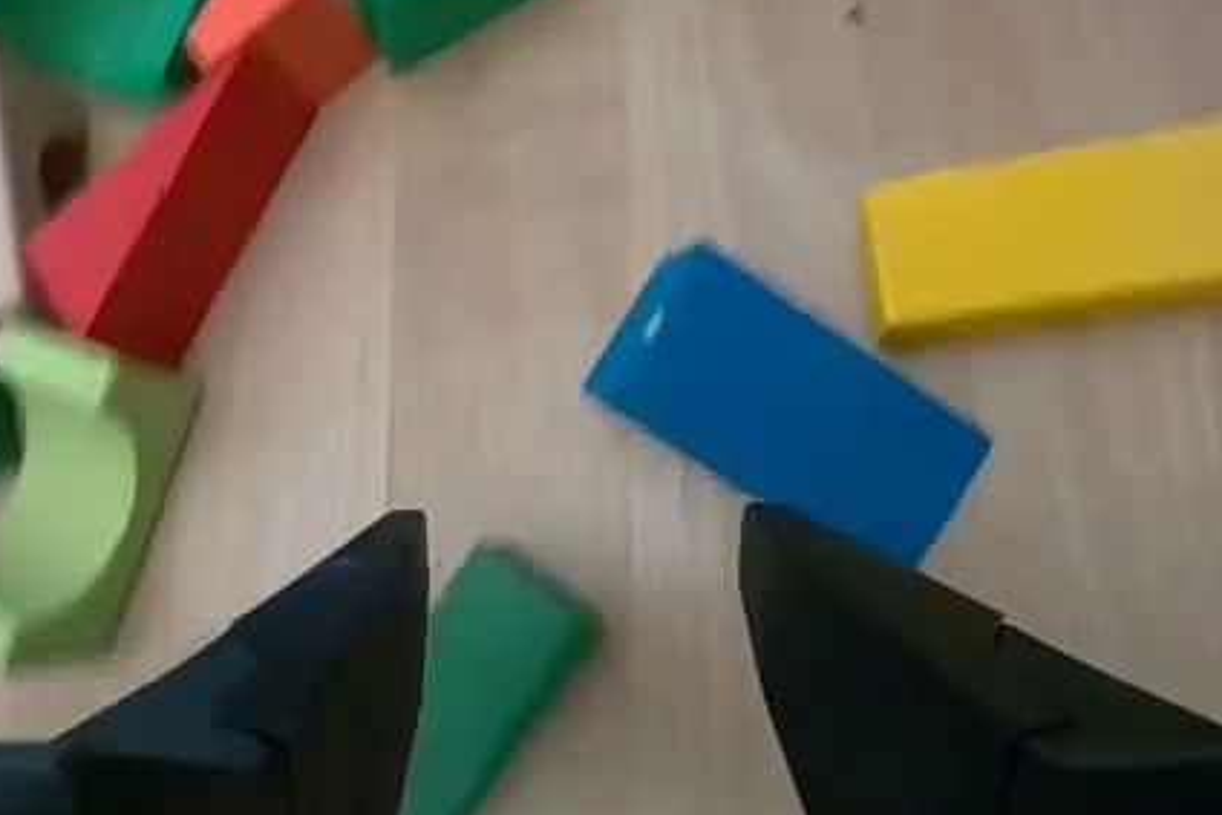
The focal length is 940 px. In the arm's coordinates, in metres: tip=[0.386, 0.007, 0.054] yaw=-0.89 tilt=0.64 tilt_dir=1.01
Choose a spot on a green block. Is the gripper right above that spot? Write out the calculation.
Green block: at (488, 686)
Spot straight below the gripper: (632, 592)
Error right in the image ≈ -0.023 m
Error up in the image ≈ -0.016 m
Image right, in the arm's axes = (cos(yaw), sin(yaw)) = (cos(-0.89), sin(-0.89)) = (0.629, -0.777)
Image up, in the arm's axes = (-sin(yaw), cos(yaw)) = (0.777, 0.629)
Move = error right × image right + error up × image up = -0.023 × (0.629, -0.777) + (-0.016) × (0.777, 0.629) = (-0.027, 0.008) m
Goal = tip + move = (0.386, 0.007) + (-0.027, 0.008) = (0.359, 0.015) m
Distance to move = √((-0.027)² + 0.008²) = 0.028 m
Lined up (within 0.02 m)? 0.028 ≥ 0.02, so no
